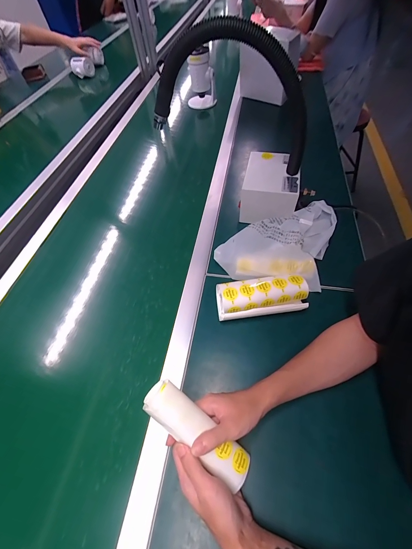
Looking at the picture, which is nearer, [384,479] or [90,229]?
[384,479]

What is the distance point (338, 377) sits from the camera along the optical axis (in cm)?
38.0

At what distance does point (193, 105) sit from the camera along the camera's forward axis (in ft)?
3.484

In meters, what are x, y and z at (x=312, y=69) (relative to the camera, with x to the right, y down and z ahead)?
(0.468, -0.903, 1.086)

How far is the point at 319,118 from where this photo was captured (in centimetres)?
95.5

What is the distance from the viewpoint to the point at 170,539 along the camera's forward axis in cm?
31.6

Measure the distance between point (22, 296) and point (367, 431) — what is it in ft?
4.834

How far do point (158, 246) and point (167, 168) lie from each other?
132.5 cm

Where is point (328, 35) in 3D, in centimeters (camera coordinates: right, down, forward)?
(54.2, -105.5, 109.3)

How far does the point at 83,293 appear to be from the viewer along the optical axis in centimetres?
139.5

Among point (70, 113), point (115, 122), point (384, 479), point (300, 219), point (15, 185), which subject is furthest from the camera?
point (70, 113)

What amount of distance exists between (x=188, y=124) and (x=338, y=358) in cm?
128.0

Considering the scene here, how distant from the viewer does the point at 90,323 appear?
0.501 metres

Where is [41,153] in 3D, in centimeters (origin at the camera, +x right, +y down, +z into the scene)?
(-115.9, -84.9, 173.9)

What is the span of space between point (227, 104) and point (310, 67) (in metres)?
0.406

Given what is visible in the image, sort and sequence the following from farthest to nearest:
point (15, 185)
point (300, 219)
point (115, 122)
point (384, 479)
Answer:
point (115, 122)
point (15, 185)
point (300, 219)
point (384, 479)

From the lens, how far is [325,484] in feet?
1.100

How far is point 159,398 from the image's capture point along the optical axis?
30.6cm

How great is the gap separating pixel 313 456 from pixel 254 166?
577 millimetres

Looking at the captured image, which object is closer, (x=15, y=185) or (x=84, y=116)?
(x=15, y=185)

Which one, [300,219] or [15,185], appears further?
[15,185]

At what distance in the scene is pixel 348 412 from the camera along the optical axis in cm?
37.5

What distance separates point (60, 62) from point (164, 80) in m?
1.636
